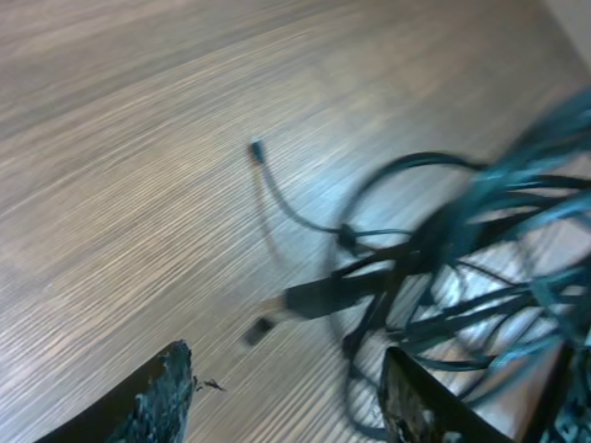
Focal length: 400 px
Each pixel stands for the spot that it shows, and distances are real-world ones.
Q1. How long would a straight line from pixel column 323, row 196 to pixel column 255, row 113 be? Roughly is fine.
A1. 0.10 m.

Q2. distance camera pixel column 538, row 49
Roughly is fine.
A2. 0.67 m.

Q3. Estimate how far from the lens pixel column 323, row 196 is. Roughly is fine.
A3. 0.39 m.

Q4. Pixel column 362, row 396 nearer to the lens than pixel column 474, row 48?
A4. Yes.

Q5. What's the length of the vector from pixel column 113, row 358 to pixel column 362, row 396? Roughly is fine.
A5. 0.21 m.

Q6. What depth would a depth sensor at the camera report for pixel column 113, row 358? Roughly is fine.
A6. 0.27 m.

